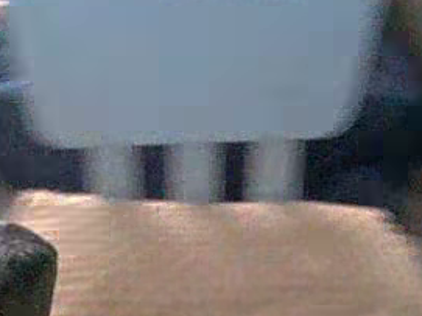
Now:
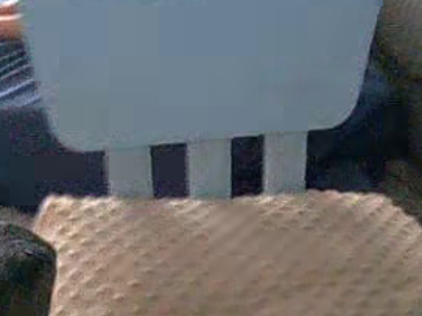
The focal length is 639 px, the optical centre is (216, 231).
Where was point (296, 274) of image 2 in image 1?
[265, 288]
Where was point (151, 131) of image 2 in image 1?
[136, 131]
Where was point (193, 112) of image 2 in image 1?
[180, 115]
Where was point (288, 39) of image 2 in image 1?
[279, 45]
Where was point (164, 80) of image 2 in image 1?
[149, 80]
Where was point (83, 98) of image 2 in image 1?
[67, 95]
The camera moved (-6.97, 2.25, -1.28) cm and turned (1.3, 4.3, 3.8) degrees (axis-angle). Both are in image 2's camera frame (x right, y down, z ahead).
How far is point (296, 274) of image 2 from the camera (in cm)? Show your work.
Same point in image 1: (265, 288)
Lens distortion: small
Corrected for the turn = (265, 288) rotated by (-1.3, -4.3, -3.8) degrees = (221, 301)
Shift in x = 221 − 296 = -75 px
Pixels from centre = 221 − 216 = 5 px
Depth = (focal length × move right − pixels from centre × move ahead) / shift = (639 × (-6.97) − 5 × (-1.28)) / (-75) = (-4453.83 − (-6.4)) / (-75) = -4447.43 / (-75) = 59.3 cm
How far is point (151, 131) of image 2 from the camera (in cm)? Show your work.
Same point in image 1: (136, 131)
Lens distortion: small
Corrected for the turn = (136, 131) rotated by (-1.3, -4.3, -3.8) degrees = (81, 152)
Shift in x = 81 − 151 = -70 px
Pixels from centre = 81 − 216 = -135 px
Depth = (focal length × move right − pixels from centre × move ahead) / shift = (639 × (-6.97) − (-135) × (-1.28)) / (-70) = (-4453.83 − 172.8) / (-70) = -4626.63 / (-70) = 66.1 cm
